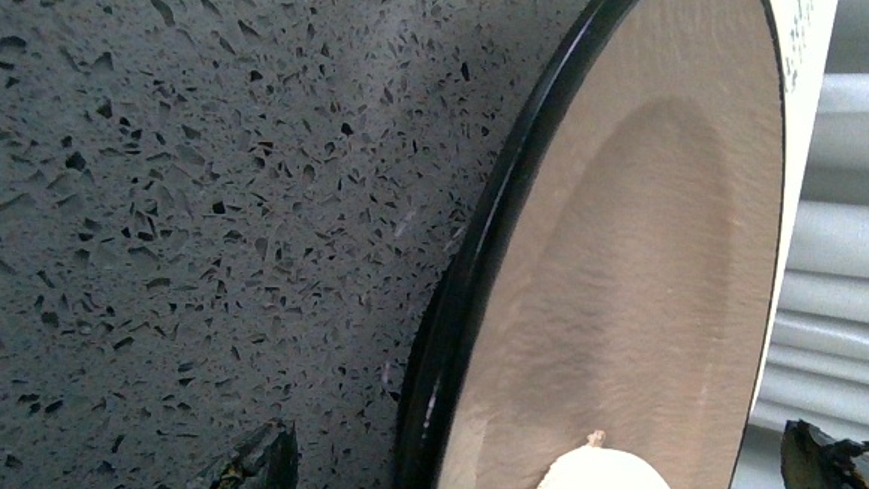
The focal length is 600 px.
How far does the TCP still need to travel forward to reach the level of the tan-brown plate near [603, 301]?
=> 7 centimeters.
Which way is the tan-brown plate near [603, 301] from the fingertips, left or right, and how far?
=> Right by 3 centimeters.
